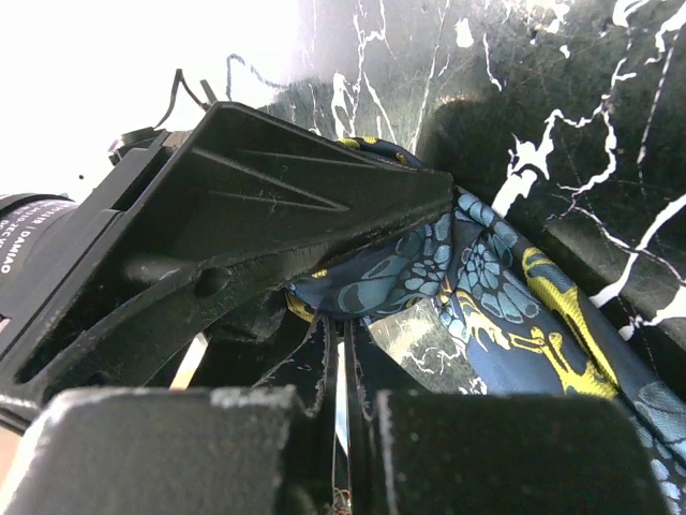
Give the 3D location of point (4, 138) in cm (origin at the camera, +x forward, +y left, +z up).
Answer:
(72.8, 60.0, 21.6)

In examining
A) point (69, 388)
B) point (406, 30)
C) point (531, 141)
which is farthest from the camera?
point (406, 30)

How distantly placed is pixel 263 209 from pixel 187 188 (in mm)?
21

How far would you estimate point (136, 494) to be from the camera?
30mm

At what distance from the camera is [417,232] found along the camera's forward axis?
0.129 m

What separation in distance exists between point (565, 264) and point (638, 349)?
0.025 meters

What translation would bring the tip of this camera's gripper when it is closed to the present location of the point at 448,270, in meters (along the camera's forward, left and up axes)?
(-0.011, -0.035, 0.016)

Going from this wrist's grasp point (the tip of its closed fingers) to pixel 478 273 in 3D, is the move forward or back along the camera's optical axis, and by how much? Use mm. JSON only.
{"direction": "back", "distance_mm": 22}

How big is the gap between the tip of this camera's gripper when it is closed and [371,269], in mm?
28

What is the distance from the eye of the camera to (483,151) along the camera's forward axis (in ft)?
0.385

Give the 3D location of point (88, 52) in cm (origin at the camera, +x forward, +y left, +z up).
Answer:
(66.3, 41.4, 33.5)

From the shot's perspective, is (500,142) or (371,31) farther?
(371,31)

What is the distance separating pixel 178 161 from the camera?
114 mm

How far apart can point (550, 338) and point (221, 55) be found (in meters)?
0.414

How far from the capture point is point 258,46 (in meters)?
0.281

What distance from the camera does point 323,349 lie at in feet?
0.338

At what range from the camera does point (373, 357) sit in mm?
97

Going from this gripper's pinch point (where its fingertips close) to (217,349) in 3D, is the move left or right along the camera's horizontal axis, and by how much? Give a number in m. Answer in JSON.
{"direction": "left", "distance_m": 0.047}

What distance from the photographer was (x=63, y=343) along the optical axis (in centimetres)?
8.6

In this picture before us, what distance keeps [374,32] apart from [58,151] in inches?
33.63

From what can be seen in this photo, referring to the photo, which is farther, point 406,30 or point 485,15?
point 406,30

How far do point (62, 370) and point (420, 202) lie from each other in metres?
0.094

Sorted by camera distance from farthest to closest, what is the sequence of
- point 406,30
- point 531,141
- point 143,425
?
point 406,30 → point 531,141 → point 143,425

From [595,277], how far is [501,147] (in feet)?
0.132

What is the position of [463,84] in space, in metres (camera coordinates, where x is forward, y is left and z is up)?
(0.114, -0.032, 0.048)

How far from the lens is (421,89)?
0.132 m

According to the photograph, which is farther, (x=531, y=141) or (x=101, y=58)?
(x=101, y=58)
